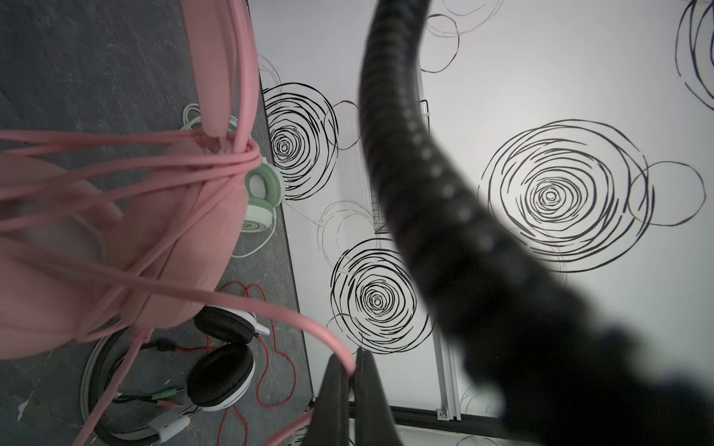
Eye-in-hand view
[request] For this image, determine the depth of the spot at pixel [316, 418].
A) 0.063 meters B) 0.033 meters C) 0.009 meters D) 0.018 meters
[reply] A
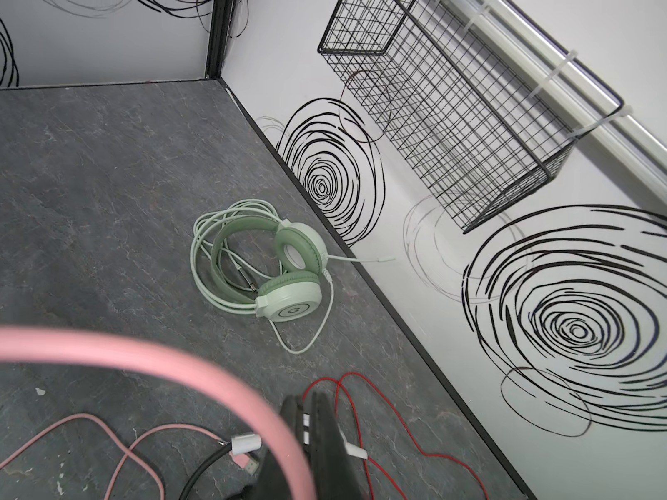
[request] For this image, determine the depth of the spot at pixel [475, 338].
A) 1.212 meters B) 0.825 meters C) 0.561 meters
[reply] C
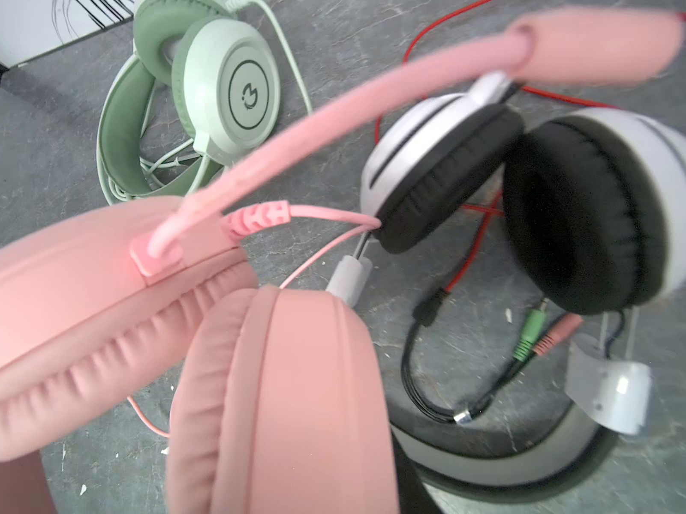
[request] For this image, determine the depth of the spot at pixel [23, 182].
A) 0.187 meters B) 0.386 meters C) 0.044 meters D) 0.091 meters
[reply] B
